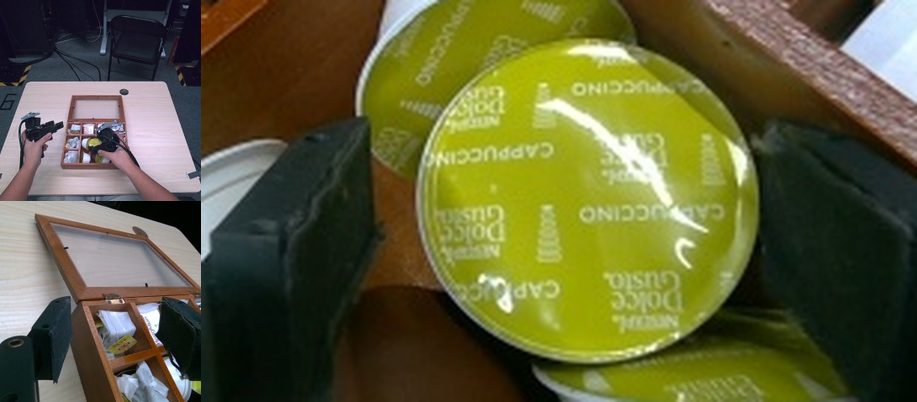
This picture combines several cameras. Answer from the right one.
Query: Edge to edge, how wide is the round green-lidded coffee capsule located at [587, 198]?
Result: Edge to edge, the round green-lidded coffee capsule located at [587, 198] spans 4.6 cm.
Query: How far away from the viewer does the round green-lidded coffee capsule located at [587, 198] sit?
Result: From the viewpoint of this photo, the round green-lidded coffee capsule located at [587, 198] is 9.9 cm away.
